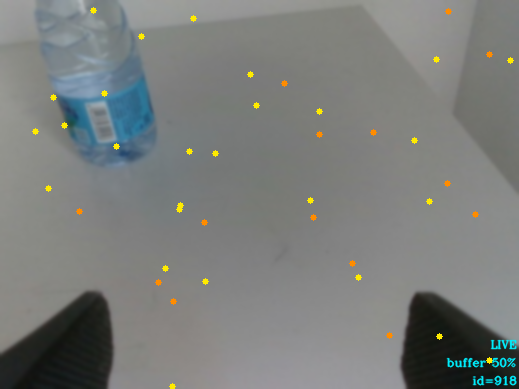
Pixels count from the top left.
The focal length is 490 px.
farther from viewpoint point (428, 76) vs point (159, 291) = Point (428, 76)
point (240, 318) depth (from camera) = 26 cm
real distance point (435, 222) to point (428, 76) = 48 cm
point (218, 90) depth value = 47 cm
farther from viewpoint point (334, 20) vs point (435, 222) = Point (334, 20)
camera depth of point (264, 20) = 61 cm
